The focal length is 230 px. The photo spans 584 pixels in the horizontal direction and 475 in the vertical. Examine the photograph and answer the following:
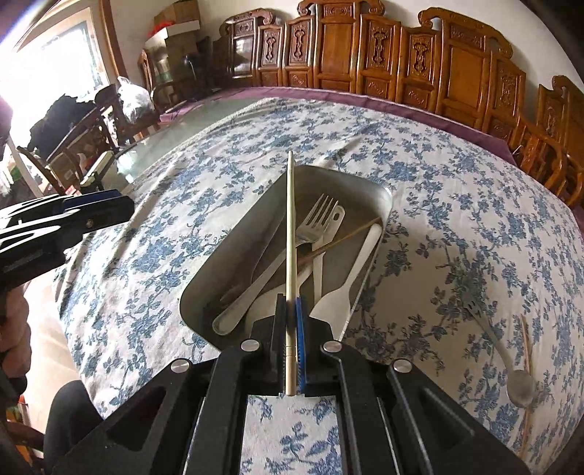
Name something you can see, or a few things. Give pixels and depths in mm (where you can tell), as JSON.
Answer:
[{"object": "pale chopstick", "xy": [290, 226], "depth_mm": 165}, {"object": "thin brown chopstick", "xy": [341, 238], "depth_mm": 235}, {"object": "metal tray", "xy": [386, 197], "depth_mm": 208}, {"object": "steel fork", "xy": [318, 219], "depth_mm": 243}, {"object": "metal utensil", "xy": [511, 376]}, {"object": "thin stick", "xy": [526, 339]}]

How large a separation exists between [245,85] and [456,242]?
165.6 centimetres

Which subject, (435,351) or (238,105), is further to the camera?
(238,105)

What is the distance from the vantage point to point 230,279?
206mm

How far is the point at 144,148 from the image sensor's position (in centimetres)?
53.0

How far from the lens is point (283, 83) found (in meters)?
1.158

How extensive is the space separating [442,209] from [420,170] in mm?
93

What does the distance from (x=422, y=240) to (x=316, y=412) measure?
213mm

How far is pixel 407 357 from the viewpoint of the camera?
159 mm

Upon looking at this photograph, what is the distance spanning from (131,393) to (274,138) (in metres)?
0.474

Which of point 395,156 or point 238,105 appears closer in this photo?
point 395,156

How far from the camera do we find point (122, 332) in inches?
7.58

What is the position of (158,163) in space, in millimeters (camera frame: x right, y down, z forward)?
(-304, -192, 426)

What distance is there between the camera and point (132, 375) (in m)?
0.162

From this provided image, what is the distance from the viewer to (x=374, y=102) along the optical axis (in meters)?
0.849

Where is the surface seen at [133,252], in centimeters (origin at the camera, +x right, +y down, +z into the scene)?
(-22.7, 0.8, 26.6)

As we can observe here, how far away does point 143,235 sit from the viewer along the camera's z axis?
28.5 cm
